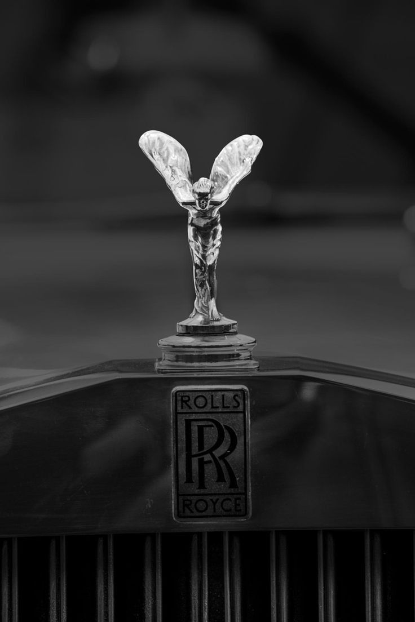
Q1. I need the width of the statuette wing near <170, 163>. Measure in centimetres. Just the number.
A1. 1.5

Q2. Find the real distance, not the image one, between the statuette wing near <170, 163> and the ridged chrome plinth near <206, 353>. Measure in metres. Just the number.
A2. 0.084

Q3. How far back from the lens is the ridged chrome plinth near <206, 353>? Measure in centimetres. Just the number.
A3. 54.1

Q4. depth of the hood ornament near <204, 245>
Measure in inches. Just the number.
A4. 22.1

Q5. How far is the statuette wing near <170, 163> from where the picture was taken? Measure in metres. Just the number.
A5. 0.553

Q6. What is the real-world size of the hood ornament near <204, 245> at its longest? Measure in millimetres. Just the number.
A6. 100

